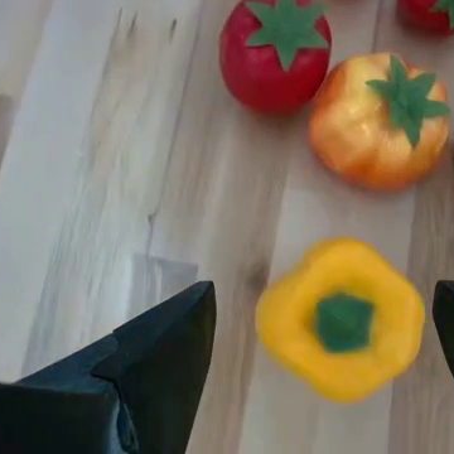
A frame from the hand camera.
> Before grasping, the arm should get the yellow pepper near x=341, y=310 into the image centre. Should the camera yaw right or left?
Right
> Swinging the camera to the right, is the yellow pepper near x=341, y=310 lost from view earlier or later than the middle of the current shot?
Later
